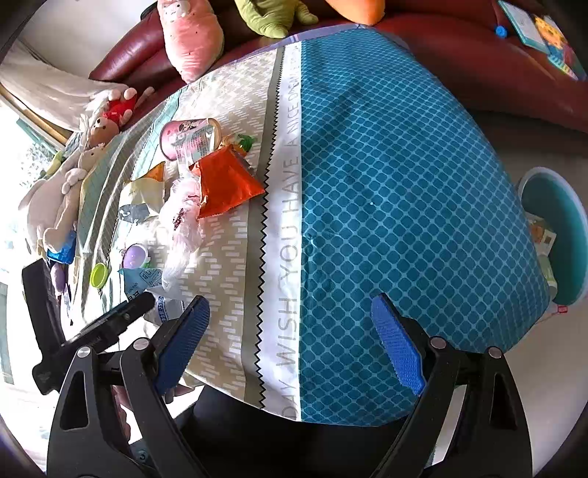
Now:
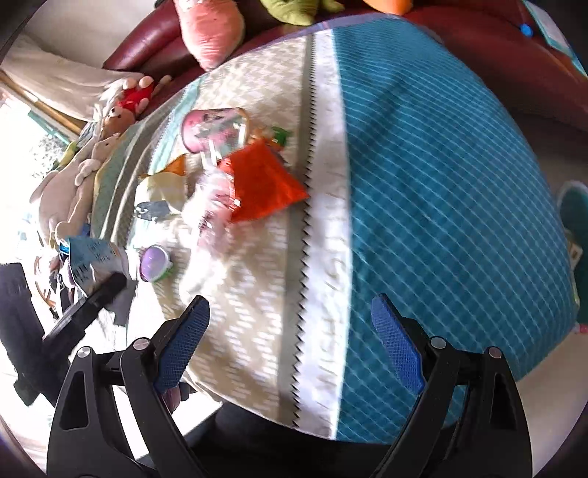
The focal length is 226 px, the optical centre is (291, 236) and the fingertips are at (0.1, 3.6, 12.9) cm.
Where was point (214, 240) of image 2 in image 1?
[188, 233]
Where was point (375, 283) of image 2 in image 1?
[324, 264]
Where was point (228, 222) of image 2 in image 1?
[198, 218]
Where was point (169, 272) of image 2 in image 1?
[148, 267]
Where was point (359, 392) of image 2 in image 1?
[315, 367]
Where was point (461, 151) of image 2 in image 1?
[411, 146]
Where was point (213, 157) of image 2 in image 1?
[186, 163]
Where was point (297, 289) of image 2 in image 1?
[257, 274]
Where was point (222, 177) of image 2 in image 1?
[193, 180]
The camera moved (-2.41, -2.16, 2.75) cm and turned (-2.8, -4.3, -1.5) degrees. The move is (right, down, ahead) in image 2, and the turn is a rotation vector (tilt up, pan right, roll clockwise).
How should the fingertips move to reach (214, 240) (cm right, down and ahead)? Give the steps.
Same point in image 1: (188, 233)
Lens distortion: small
Corrected for the turn = (188, 233) rotated by (2.8, 4.3, 1.5) degrees = (208, 220)
Shift in y = 220 - 240 = -20 px
Pixels from centre = 220 - 236 = -16 px
Depth = (focal length · move down - pixels from centre · move ahead) / shift = (226 · (-2.16) - (-16) · 2.75) / (-20) = (-488.16 - (-44)) / (-20) = -444.16 / (-20) = 22.2 cm
Right of the camera ≈ -7.9 cm
Down from the camera ≈ 0.4 cm
From the fingertips = (right, down, depth) - fingertips = (-7.9, 0.4, 22.2) - (0.1, 3.6, 12.9) = (-8.0, -3.2, 9.3) cm
Between the fingers? no
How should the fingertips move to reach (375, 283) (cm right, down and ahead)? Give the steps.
Same point in image 1: (324, 264)
Lens distortion: too large to triangulate
Depth ≈ 17.3 cm
Right of the camera ≈ 6.9 cm
Down from the camera ≈ 3.8 cm
From the fingertips = (right, down, depth) - fingertips = (6.9, 3.8, 17.3) - (0.1, 3.6, 12.9) = (6.8, 0.2, 4.4) cm
Between the fingers? no
